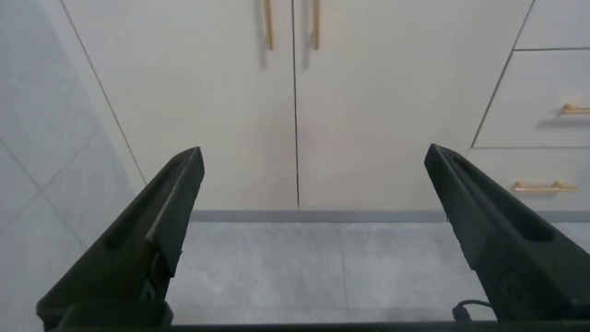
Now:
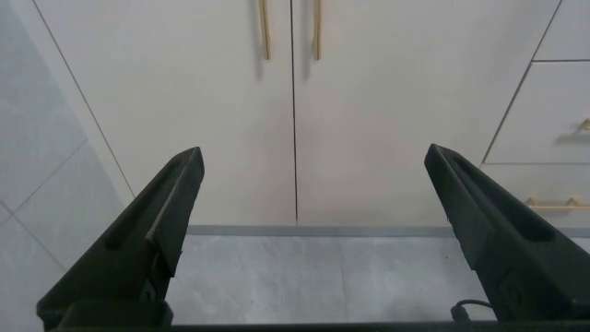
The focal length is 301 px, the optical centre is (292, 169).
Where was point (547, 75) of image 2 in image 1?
[527, 63]
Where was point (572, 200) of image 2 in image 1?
[556, 183]
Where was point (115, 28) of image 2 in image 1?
[132, 22]
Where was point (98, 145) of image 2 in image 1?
[112, 132]
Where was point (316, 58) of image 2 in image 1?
[315, 48]
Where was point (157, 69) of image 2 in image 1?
[169, 60]
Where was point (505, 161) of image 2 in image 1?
[493, 146]
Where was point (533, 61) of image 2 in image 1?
[514, 50]
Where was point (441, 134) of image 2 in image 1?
[431, 120]
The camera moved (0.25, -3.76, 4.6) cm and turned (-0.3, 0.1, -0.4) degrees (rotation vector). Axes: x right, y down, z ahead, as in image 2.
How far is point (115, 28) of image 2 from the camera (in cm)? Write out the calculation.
Match in image 1: (132, 22)
Lens distortion: small
Corrected for the turn = (132, 22) rotated by (0.3, -0.1, 0.4) degrees = (132, 19)
Shift in x = 132 - 115 = 17 px
Pixels from centre = 132 - 292 = -160 px
Depth = (focal length × move right - pixels from centre × move ahead) / shift = (301 × 0.25 - (-160) × 4.6) / 17 = (75.25 - (-736)) / 17 = 811.25 / 17 = 47.7 cm
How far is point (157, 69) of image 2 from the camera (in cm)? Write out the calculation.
Match in image 1: (169, 60)
Lens distortion: small
Corrected for the turn = (169, 60) rotated by (0.3, -0.1, 0.4) degrees = (169, 57)
Shift in x = 169 - 157 = 12 px
Pixels from centre = 169 - 292 = -123 px
Depth = (focal length × move right - pixels from centre × move ahead) / shift = (301 × 0.25 - (-123) × 4.6) / 12 = (75.25 - (-565.8)) / 12 = 641.05 / 12 = 53.4 cm
